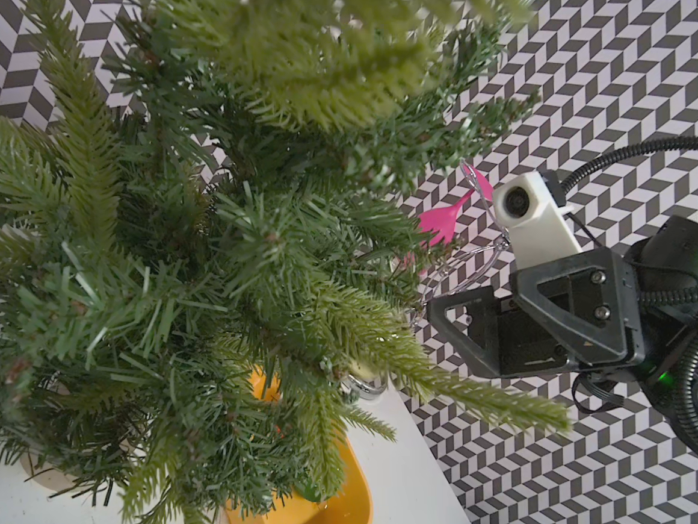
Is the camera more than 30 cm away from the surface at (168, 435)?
no
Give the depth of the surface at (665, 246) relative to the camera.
32.9 cm
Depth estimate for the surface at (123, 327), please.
13.1 cm
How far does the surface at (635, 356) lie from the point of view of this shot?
27.8 cm
